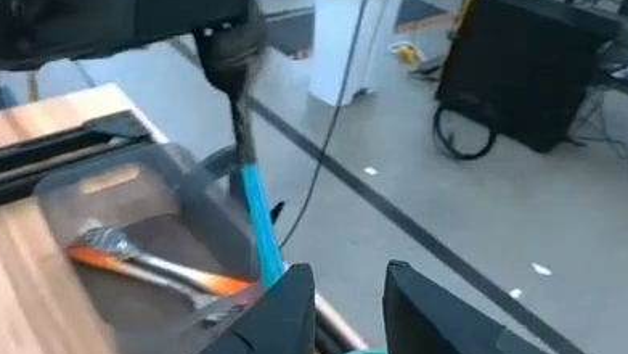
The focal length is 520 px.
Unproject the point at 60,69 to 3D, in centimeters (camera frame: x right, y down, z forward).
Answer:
(-118.2, -49.5, 240.4)

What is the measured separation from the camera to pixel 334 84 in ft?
7.935

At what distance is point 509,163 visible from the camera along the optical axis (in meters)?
2.249

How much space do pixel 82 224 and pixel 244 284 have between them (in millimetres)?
168

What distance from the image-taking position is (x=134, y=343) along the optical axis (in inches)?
15.57

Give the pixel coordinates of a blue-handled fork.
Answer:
(256, 214)

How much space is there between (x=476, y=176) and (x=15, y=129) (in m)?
1.839

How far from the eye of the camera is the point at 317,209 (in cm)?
186.4

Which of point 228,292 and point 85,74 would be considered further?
point 85,74

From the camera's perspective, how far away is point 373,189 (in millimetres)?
1998

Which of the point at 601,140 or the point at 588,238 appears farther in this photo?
the point at 601,140

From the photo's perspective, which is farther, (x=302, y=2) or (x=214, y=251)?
(x=302, y=2)

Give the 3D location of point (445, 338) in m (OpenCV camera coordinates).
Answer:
(0.019, 0.024, 0.075)

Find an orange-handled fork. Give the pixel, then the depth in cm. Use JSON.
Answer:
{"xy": [180, 272], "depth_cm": 46.3}

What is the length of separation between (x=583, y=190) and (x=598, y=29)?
0.636 meters

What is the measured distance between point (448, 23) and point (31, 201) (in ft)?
10.772

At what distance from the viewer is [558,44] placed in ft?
6.823

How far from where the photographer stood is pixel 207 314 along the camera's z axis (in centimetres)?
42.0

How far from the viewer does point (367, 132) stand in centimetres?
230.5
